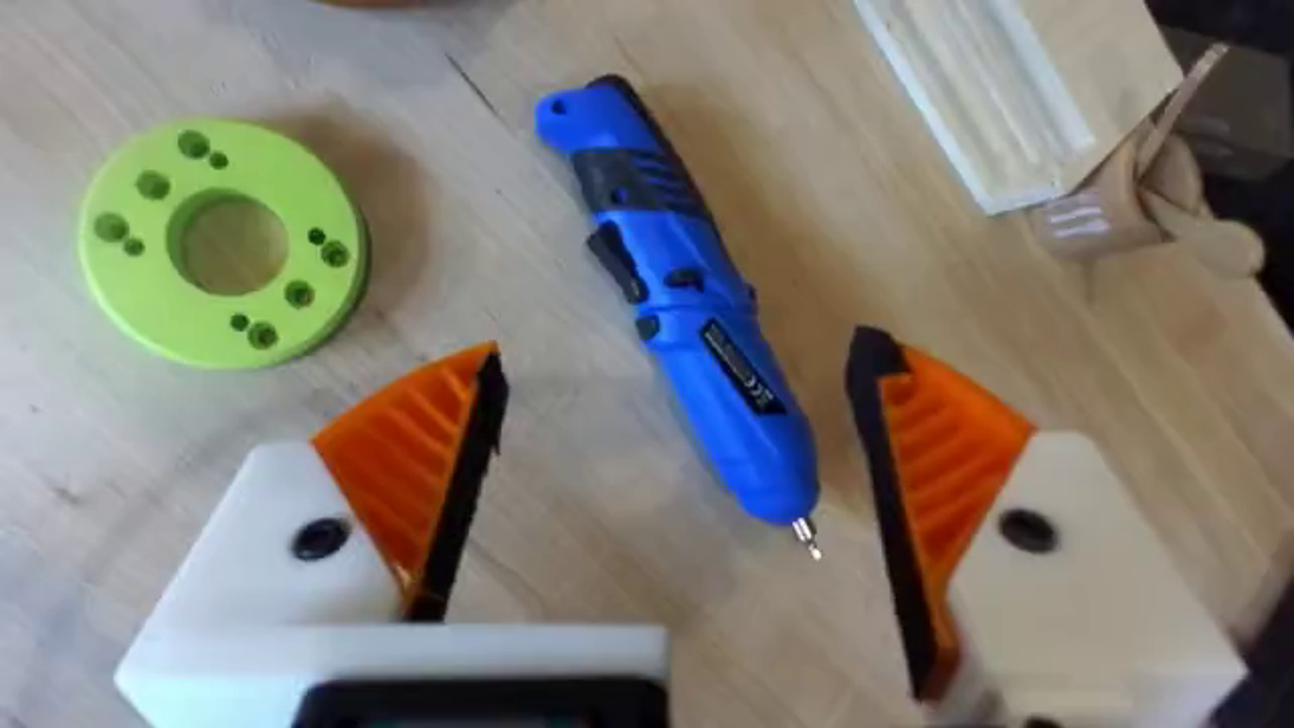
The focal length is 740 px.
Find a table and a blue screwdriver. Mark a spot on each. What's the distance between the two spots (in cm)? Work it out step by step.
Table: at (466, 183), depth ~ 30.9 cm
Blue screwdriver: at (680, 320), depth ~ 30.0 cm
Offset across the image ~ 10.6 cm
Depth offset = 30.9 - 30.0 = 0.9 cm
Total distance = sqrt(offset across the image**2 + depth offset**2) = sqrt(10.6**2 + 0.9**2) = 10.6 cm
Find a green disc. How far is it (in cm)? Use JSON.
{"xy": [225, 241], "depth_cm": 27.2}
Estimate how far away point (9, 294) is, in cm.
25.3
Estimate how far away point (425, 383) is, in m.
0.159
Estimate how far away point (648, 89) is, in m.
0.341
